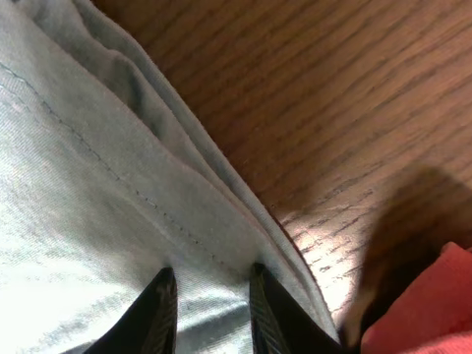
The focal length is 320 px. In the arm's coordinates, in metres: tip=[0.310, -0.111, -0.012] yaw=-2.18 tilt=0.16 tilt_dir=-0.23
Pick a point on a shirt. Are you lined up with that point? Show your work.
Shirt: pixel (18, 197)
Where the gripper would land: (211, 291)
Gap right in the picture: about -0.055 m
Gap up in the picture: about 0.029 m
Picture right, in the arm's axes = (cos(yaw), sin(yaw)) = (cos(-2.18), sin(-2.18)) = (-0.572, -0.820)
Picture up, in the arm's axes = (-sin(yaw), cos(yaw)) = (0.820, -0.572)
Move = gap right * picture right + gap up * picture up = -0.055 * (-0.572, -0.820) + 0.029 * (0.820, -0.572) = (0.055, 0.029) m
Goal = tip + move = (0.310, -0.111) + (0.055, 0.029) = (0.365, -0.082) m
Distance to move = sqrt(0.055^2 + 0.029^2) = 0.062 m
Lined up (within 0.02 m)? 0.062 >= 0.02, so no
